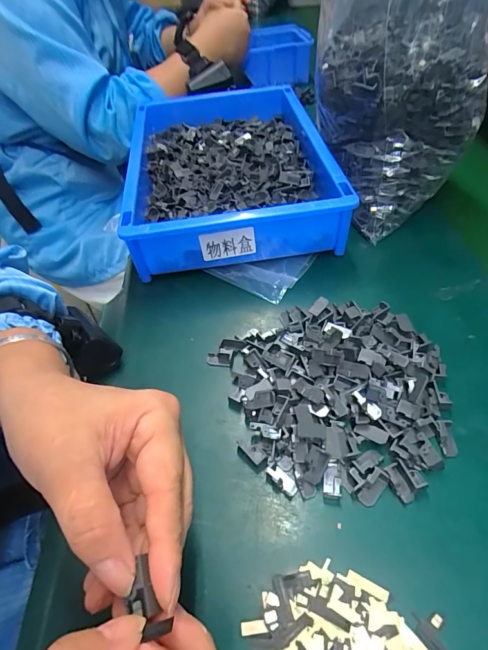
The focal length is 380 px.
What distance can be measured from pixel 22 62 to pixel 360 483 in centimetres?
66.8

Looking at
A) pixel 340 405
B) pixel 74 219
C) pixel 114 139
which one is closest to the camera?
pixel 340 405

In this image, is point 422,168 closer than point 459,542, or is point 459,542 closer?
point 459,542

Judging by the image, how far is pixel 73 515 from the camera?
14.4 cm

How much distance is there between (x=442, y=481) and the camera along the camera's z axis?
0.788ft

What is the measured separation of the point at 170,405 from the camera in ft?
0.587

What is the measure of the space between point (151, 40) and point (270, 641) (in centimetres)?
102.4

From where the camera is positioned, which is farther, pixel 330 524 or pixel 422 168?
pixel 422 168

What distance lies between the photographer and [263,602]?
0.205 meters

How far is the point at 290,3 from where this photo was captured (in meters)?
1.319

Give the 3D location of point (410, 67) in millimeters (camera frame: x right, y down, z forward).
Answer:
(139, -215, 321)

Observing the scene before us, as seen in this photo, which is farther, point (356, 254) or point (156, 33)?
point (156, 33)

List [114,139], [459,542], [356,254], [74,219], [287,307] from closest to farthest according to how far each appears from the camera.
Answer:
[459,542]
[287,307]
[356,254]
[114,139]
[74,219]

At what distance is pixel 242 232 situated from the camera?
1.139ft

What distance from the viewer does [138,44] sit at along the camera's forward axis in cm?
84.3

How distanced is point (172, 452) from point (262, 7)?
1381mm

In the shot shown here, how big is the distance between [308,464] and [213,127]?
47.0 cm

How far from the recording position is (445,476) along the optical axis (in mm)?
242

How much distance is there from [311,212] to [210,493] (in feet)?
0.769

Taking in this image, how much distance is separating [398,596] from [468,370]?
0.525 ft

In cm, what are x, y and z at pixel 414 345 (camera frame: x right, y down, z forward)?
(13.3, 1.6, 30.1)

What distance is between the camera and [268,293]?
35.9 centimetres

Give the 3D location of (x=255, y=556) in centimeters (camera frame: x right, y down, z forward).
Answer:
(0.6, 13.2, 22.0)
